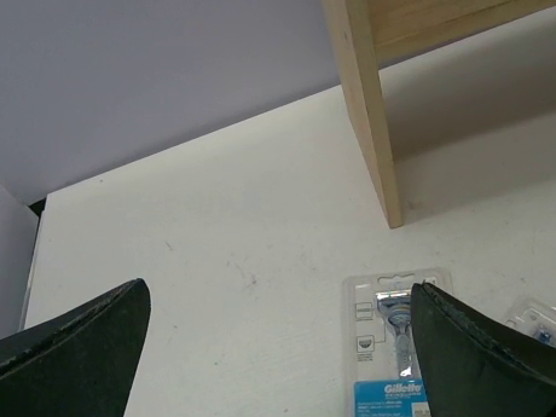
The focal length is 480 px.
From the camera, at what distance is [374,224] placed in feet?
1.682

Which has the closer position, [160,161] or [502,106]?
[502,106]

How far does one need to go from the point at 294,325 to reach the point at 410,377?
0.123 metres

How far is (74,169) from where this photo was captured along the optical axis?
27.79 inches

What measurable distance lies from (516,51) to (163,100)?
1.552 ft

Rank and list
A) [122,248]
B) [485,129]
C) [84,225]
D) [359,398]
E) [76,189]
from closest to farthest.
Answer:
1. [359,398]
2. [485,129]
3. [122,248]
4. [84,225]
5. [76,189]

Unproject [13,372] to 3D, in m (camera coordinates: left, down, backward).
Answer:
(0.045, 0.028, -0.080)

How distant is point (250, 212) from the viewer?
22.74 inches

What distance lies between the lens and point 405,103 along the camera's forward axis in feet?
2.037

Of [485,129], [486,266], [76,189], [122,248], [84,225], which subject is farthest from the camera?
[76,189]

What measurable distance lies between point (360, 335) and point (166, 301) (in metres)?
0.224

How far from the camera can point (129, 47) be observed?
59.6 centimetres

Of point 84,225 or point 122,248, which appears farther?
point 84,225

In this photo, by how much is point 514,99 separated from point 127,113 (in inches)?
19.57

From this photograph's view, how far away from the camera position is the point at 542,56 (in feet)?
1.968

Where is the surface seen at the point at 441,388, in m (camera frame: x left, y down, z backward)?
(-0.041, 0.045, -0.114)

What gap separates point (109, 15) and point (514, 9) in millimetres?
435

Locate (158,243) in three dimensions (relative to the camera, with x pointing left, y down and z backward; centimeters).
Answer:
(14.7, 4.4, -59.1)

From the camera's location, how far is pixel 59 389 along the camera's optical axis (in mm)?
94

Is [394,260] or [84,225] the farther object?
[84,225]

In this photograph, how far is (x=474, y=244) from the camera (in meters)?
0.459

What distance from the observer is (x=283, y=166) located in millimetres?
613

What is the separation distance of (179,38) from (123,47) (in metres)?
0.068
